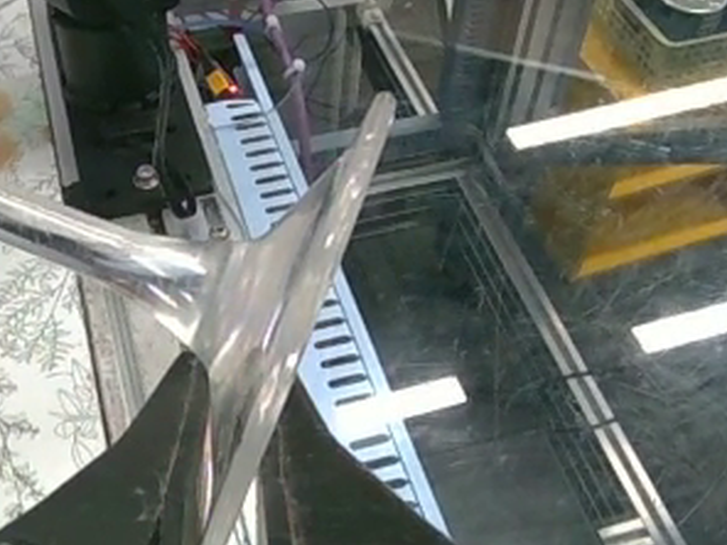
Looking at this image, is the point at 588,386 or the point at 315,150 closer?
the point at 588,386

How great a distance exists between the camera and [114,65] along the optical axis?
505 mm

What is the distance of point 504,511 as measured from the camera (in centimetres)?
41.4

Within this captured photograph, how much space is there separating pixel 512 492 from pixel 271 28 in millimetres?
328

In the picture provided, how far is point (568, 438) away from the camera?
0.44m

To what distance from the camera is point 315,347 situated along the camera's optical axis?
1.504 feet

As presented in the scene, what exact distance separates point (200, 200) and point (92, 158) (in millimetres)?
65

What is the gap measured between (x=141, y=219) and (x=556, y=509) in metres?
0.25

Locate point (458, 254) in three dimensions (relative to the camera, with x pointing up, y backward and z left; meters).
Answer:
(0.010, -0.501, -0.047)

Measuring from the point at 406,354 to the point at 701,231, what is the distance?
0.583ft

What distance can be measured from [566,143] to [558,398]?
0.17 m

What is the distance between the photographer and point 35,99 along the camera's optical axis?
555 millimetres

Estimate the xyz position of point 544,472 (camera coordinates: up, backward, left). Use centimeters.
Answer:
(-8.7, -42.7, -7.7)

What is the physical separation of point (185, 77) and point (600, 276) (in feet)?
0.88

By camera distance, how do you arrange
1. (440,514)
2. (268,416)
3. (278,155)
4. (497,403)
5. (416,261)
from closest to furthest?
(268,416) < (440,514) < (497,403) < (416,261) < (278,155)

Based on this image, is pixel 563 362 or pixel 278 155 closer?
pixel 563 362

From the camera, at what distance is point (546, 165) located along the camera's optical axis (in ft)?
1.79

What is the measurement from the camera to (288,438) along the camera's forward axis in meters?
0.11

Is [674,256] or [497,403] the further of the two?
[674,256]

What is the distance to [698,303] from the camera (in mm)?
492

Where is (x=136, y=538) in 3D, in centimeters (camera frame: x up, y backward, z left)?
(-2.2, -7.8, 1.9)

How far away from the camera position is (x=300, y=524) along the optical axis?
8.3 centimetres

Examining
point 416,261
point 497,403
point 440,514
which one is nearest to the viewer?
point 440,514
